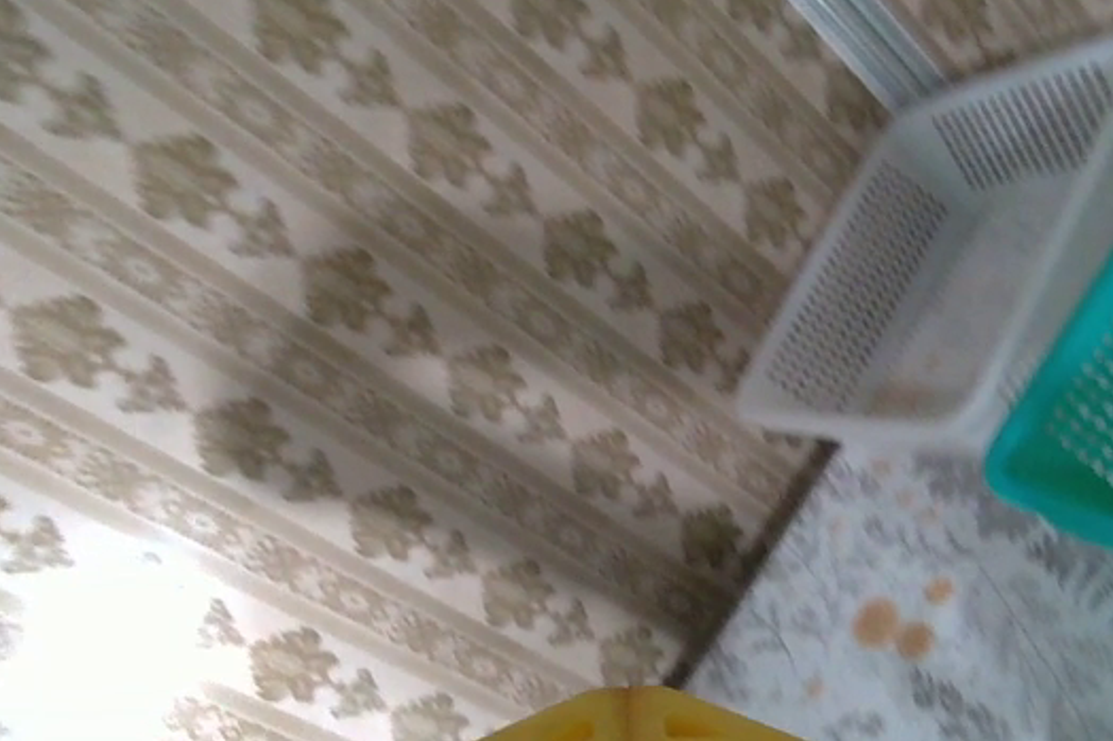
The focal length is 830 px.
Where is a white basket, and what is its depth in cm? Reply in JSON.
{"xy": [973, 232], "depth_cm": 76.8}
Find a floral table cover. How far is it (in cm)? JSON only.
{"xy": [1090, 705], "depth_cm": 46.3}
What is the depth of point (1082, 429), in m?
0.48
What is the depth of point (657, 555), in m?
0.79
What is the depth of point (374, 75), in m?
0.63
